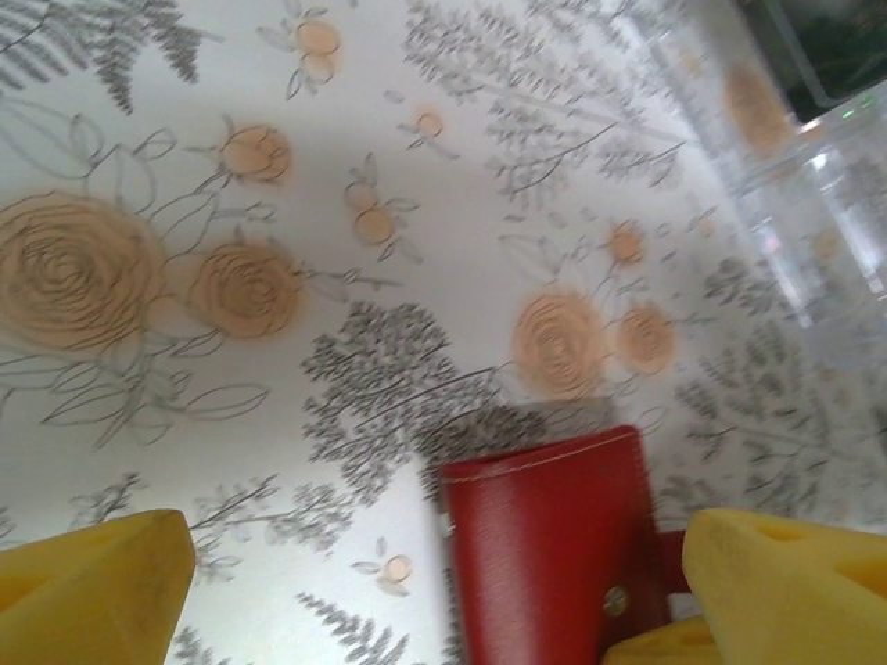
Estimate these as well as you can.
The gripper's remaining advance to be level with the red card holder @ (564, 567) is 0.044 meters.
You point straight at the red card holder after moving 0.033 meters right and 0.060 meters down.
